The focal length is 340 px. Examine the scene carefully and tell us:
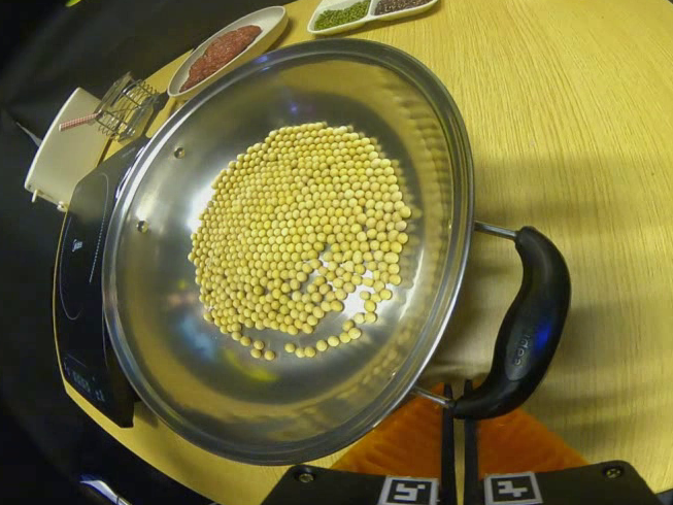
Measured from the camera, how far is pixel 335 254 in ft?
0.643

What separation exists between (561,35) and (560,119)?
0.132 metres

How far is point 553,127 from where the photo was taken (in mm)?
164

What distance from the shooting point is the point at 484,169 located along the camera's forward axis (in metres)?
0.177

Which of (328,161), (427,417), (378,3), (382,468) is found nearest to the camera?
(382,468)

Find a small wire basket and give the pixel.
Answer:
(127, 105)

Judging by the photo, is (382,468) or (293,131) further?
(293,131)

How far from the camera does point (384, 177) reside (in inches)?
7.61

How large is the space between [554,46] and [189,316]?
15.27 inches

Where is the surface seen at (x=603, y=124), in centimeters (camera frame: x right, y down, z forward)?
(16.6, -10.0, 14.7)

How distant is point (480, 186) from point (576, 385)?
139 millimetres

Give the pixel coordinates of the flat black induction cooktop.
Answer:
(75,283)

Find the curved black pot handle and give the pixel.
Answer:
(523, 325)

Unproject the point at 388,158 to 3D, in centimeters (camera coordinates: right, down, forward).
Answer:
(2.9, -6.6, 19.4)

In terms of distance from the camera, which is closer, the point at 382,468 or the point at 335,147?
the point at 382,468

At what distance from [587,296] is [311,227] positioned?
0.167m

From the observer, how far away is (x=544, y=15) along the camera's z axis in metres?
0.198

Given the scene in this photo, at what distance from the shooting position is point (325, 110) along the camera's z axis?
22.3 cm

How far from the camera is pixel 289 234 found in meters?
0.215

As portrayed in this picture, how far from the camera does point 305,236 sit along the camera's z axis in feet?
0.684

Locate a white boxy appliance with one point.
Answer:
(59,162)
